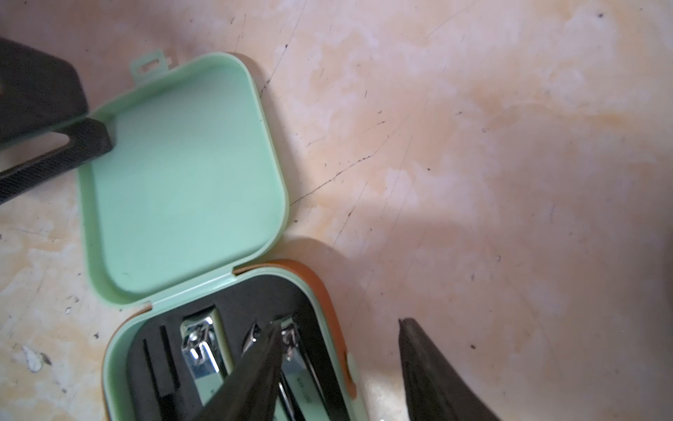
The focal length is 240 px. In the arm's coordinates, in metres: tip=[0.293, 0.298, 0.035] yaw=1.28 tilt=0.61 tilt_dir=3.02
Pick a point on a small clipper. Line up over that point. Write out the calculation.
Small clipper: pixel (206, 354)
Spot straight below the gripper: (342, 322)
Error right in the picture ≈ -0.064 m
Error up in the picture ≈ -0.013 m
Picture right, in the arm's axes = (cos(yaw), sin(yaw)) = (cos(1.28), sin(1.28)) = (0.287, 0.958)
Picture up, in the arm's axes = (-sin(yaw), cos(yaw)) = (-0.958, 0.287)
Move = error right · picture right + error up · picture up = -0.064 · (0.287, 0.958) + (-0.013) · (-0.958, 0.287) = (-0.006, -0.065) m
Goal = tip + move = (0.293, 0.298) + (-0.006, -0.065) = (0.287, 0.233) m
Distance to move = √((-0.006)² + (-0.065)²) = 0.065 m
Already lined up (within 0.02 m)? 0.065 ≥ 0.02, so no
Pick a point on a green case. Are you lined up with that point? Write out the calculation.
Green case: pixel (183, 198)
Spot straight below the gripper: (342, 322)
Error right in the picture ≈ -0.089 m
Error up in the picture ≈ 0.059 m
Picture right, in the arm's axes = (cos(yaw), sin(yaw)) = (cos(1.28), sin(1.28)) = (0.287, 0.958)
Picture up, in the arm's axes = (-sin(yaw), cos(yaw)) = (-0.958, 0.287)
Move = error right · picture right + error up · picture up = -0.089 · (0.287, 0.958) + 0.059 · (-0.958, 0.287) = (-0.082, -0.068) m
Goal = tip + move = (0.293, 0.298) + (-0.082, -0.068) = (0.211, 0.230) m
Distance to move = √((-0.082)² + (-0.068)²) = 0.107 m
Lined up (within 0.02 m)? 0.107 ≥ 0.02, so no
